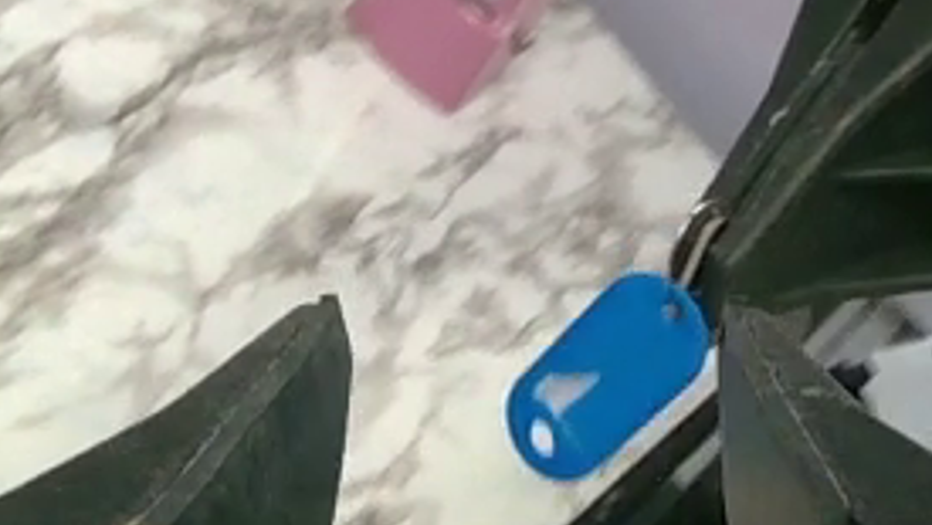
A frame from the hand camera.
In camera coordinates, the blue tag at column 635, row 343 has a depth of 22.3 centimetres.
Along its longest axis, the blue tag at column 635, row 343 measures 3.9 centimetres.
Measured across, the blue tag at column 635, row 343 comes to 2.1 centimetres.
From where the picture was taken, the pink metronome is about 79.4 centimetres away.
